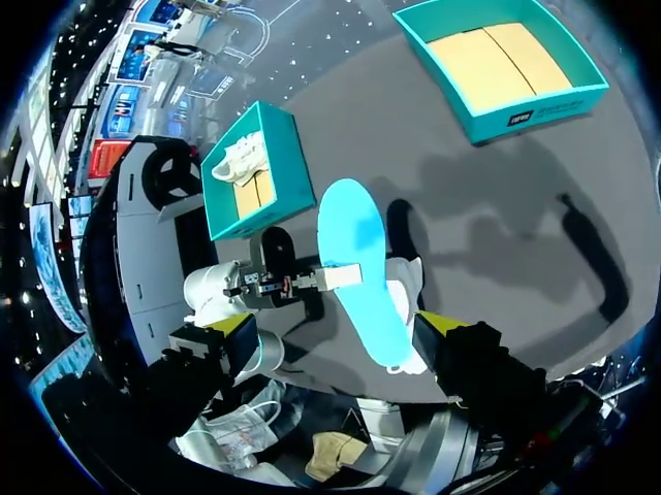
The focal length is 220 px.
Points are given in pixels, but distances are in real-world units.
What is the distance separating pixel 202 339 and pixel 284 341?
751mm

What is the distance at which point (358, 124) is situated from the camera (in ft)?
1.584

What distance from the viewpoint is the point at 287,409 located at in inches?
49.96

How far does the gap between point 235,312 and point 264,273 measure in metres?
0.111

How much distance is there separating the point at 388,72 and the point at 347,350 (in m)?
0.754

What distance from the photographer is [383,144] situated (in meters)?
0.457

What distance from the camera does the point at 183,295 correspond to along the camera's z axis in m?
2.019

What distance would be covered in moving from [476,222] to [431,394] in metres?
0.457

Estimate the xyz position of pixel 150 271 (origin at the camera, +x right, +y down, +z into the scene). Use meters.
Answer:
(-2.017, 0.375, 1.738)

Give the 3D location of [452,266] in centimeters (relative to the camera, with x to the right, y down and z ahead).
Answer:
(24.4, 6.0, 40.4)

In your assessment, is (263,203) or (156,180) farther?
(156,180)

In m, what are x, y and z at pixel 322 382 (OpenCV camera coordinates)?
(-0.042, 0.501, 0.637)

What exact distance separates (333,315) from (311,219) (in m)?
0.273

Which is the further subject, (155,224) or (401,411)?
(155,224)

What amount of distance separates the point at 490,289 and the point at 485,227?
5.06 inches

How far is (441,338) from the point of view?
0.257 ft

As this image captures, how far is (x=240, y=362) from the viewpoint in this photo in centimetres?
7.9

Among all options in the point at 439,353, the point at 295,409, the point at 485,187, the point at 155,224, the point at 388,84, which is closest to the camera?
the point at 439,353

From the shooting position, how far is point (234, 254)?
0.827 m

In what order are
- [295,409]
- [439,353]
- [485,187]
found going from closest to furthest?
1. [439,353]
2. [485,187]
3. [295,409]

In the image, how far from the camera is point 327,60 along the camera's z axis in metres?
0.500

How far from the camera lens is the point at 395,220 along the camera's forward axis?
46.5 centimetres

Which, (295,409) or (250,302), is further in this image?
(295,409)
